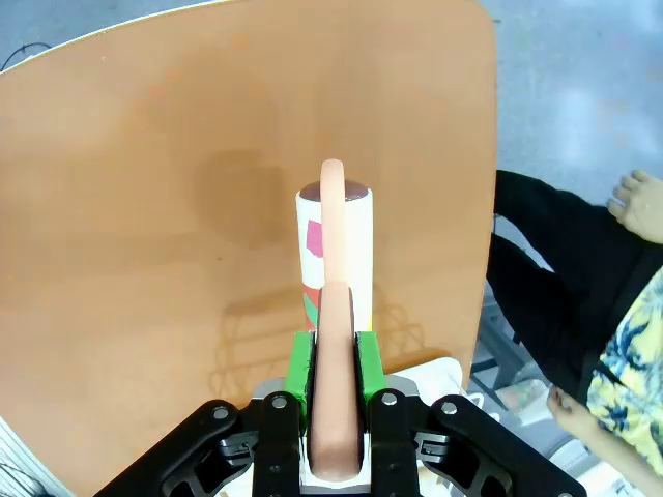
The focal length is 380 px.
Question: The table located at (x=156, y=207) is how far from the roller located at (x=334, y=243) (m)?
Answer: 0.165 meters

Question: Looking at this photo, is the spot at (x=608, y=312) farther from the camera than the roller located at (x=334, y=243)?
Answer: yes

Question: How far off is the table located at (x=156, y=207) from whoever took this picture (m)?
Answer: 0.259 meters

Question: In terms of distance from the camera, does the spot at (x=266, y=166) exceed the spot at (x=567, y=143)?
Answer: no

